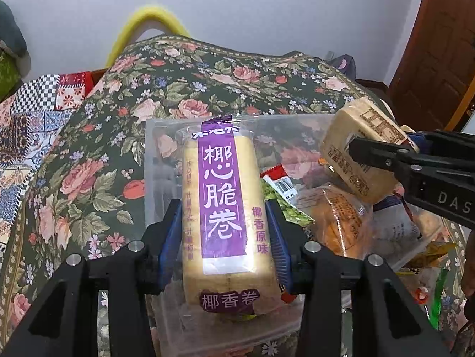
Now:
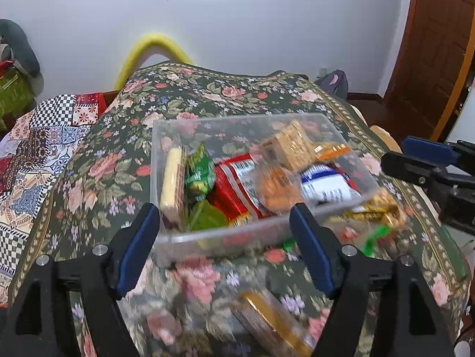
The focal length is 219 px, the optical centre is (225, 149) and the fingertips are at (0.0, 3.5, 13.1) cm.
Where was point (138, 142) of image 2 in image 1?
[126, 144]
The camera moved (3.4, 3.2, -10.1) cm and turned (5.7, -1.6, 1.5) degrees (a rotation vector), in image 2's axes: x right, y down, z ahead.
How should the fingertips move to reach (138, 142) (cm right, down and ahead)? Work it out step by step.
In image 1: (126, 144)
Lens distortion: small
With the camera's turn undone = (126, 144) rotated by (-5.7, 1.6, -1.5) degrees = (133, 168)
Shift in y = 168 - 142 = 26 px
Pixels from centre = 168 - 149 = 19 px
Depth = (focal length * move down - pixels from centre * move ahead) / shift = (219 * 3.2 - 19 * (-10.1)) / 26 = (700.8 - (-191.9)) / 26 = 892.7 / 26 = 34.3 cm
Right of the camera ~ -14.5 cm
Down from the camera ~ -1.0 cm
Offset = (right, down, depth) - fingertips = (-14.5, -1.0, 34.3) - (0.0, 3.5, 13.1) = (-14.5, -4.5, 21.2) cm
Between the fingers? no
